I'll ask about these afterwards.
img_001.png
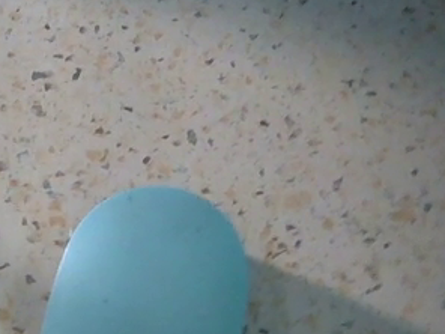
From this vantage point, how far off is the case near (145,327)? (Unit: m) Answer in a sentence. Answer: In this image, the depth of the case near (145,327) is roughly 0.11 m.
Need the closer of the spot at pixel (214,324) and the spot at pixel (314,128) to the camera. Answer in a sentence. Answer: Between the spot at pixel (214,324) and the spot at pixel (314,128), the one more in the foreground is the spot at pixel (214,324).
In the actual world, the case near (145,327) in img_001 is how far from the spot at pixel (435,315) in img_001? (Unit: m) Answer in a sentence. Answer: The case near (145,327) in img_001 and the spot at pixel (435,315) in img_001 are 0.08 m apart.
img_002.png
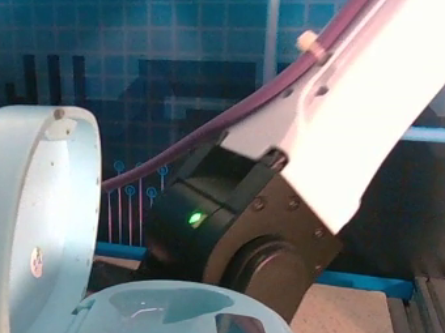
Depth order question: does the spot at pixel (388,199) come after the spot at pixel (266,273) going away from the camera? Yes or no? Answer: Yes
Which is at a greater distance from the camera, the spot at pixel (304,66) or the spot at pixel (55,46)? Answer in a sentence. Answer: Of the spot at pixel (304,66) and the spot at pixel (55,46), the one with the larger depth is the spot at pixel (55,46).
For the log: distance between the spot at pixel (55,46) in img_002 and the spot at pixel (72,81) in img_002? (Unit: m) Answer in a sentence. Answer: The distance of the spot at pixel (55,46) in img_002 from the spot at pixel (72,81) in img_002 is about 0.06 m.
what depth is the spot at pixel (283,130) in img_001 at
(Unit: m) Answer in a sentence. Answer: The spot at pixel (283,130) in img_001 has a depth from the camera of 0.16 m.
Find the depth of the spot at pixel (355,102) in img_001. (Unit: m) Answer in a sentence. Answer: Looking through the camera, the spot at pixel (355,102) in img_001 is about 0.17 m away.
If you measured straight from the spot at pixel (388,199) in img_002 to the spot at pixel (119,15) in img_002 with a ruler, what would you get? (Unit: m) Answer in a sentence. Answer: The estimated distance from the spot at pixel (119,15) in img_002 to the spot at pixel (388,199) in img_002 is 0.47 m.
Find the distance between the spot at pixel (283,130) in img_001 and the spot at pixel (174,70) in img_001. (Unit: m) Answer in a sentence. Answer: The distance separating the spot at pixel (283,130) in img_001 and the spot at pixel (174,70) in img_001 is roughly 0.04 m.
